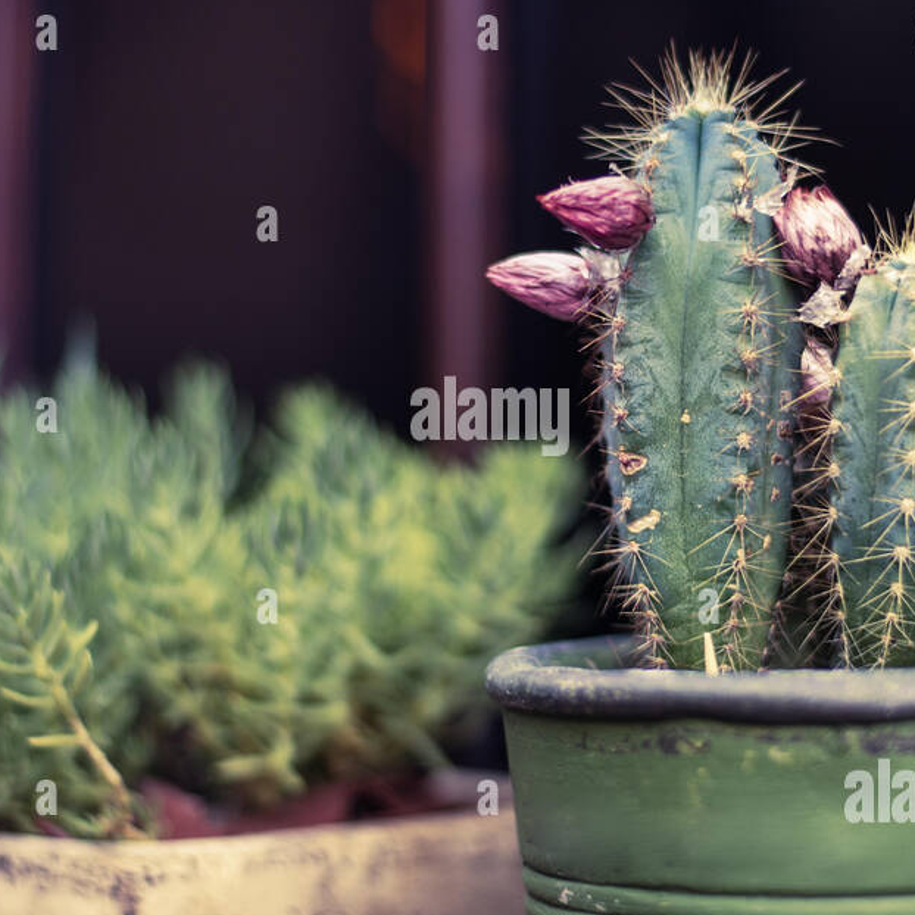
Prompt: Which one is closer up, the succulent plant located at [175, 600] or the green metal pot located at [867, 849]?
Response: The green metal pot.

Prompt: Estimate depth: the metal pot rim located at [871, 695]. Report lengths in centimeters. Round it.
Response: Around 40 cm.

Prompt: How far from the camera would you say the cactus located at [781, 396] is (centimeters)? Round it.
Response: Around 44 cm.

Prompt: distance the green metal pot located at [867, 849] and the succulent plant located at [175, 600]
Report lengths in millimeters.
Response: Around 178 mm.

